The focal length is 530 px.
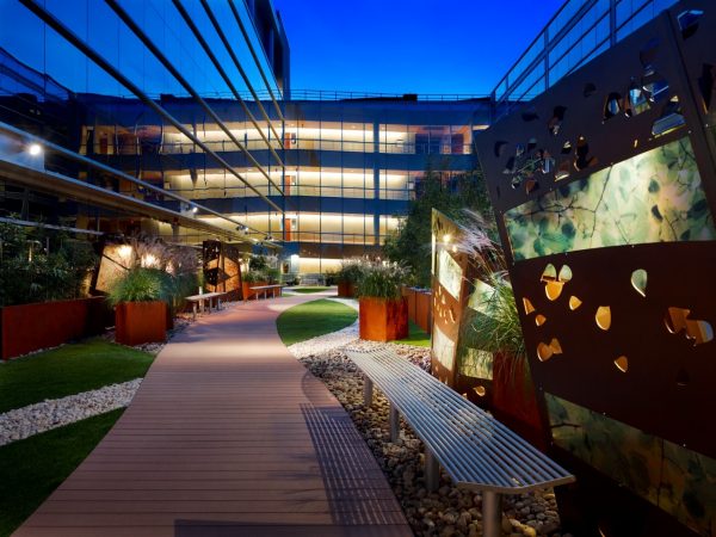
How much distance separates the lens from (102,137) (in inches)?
595

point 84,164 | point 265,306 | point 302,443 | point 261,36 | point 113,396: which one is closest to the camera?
point 302,443

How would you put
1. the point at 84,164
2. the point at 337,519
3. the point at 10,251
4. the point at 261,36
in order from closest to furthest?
the point at 337,519 < the point at 10,251 < the point at 84,164 < the point at 261,36

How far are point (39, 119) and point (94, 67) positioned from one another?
2326 mm

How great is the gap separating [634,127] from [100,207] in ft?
55.8

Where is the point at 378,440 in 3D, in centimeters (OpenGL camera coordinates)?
(18, -147, -452)

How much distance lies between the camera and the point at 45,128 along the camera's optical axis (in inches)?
495

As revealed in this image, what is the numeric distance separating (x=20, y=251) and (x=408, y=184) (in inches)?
1464

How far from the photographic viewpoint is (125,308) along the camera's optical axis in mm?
10156

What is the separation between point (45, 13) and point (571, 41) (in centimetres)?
1070

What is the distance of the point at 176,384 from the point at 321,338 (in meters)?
4.85

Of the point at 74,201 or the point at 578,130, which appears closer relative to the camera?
the point at 578,130

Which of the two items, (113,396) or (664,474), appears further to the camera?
(113,396)

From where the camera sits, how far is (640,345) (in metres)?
2.28

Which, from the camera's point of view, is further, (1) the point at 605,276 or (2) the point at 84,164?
(2) the point at 84,164

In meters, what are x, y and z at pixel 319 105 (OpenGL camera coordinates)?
(-3.15, 13.25, -43.19)

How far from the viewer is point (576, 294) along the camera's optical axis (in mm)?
2654

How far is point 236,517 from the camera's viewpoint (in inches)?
123

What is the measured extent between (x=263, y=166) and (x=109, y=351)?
1332 inches

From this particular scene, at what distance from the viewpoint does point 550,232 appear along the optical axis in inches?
114

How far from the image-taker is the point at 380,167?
44.6 metres

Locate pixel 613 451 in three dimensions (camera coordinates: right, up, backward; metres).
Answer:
(1.24, -0.89, -2.58)

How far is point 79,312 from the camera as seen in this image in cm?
1058
